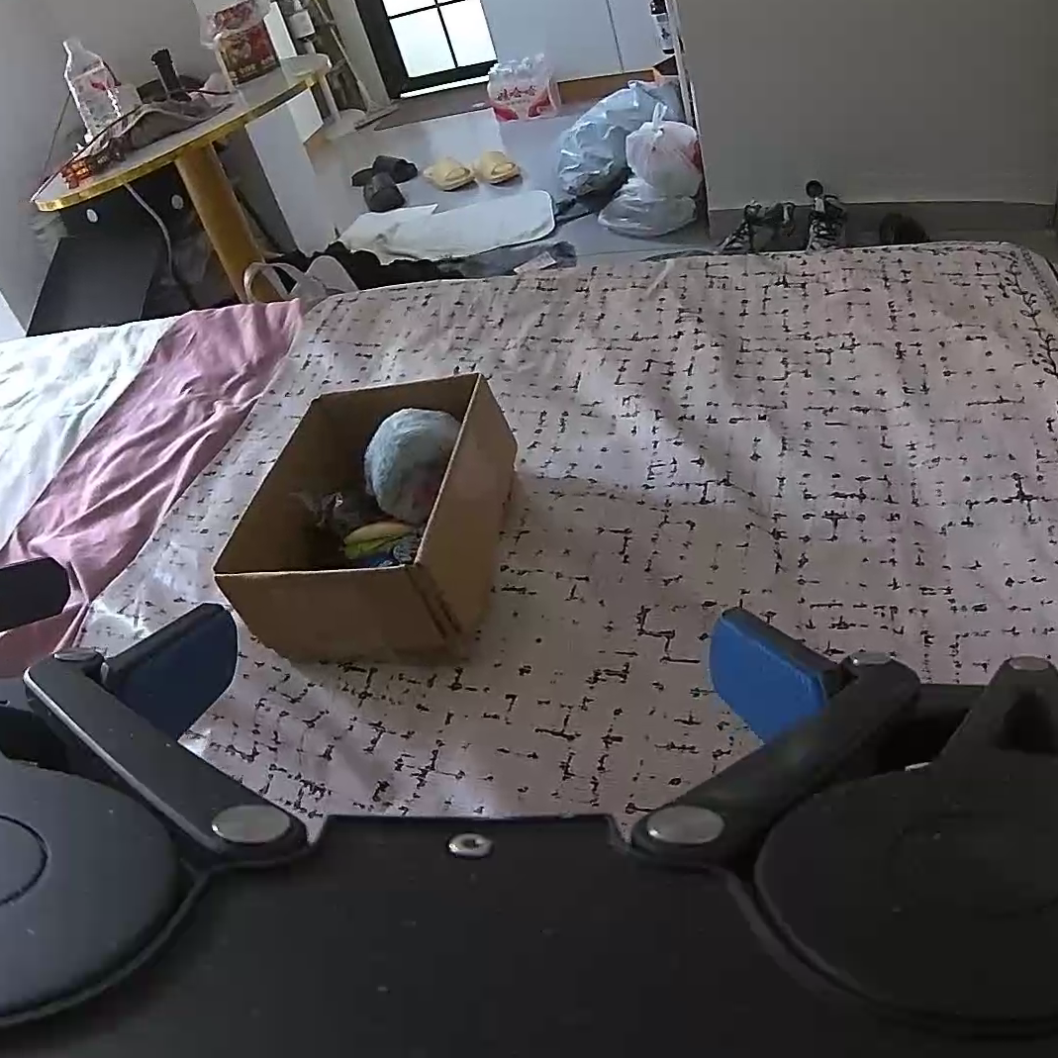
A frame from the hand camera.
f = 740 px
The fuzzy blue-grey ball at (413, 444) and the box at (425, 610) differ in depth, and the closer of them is the box.
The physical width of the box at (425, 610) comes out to 19.2 cm.
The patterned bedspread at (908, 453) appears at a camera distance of 51.9 cm.
